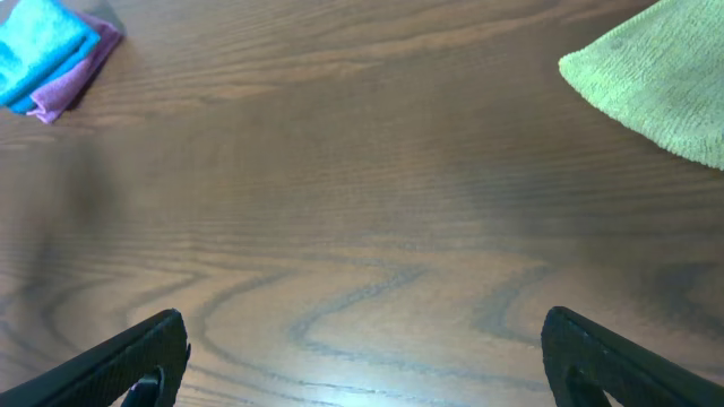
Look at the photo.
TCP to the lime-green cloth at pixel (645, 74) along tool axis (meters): 0.16
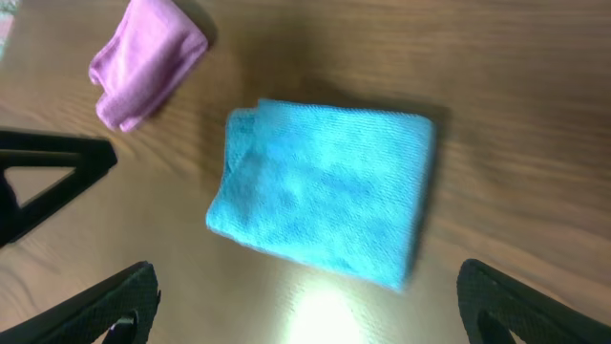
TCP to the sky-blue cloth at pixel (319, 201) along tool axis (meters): 0.11
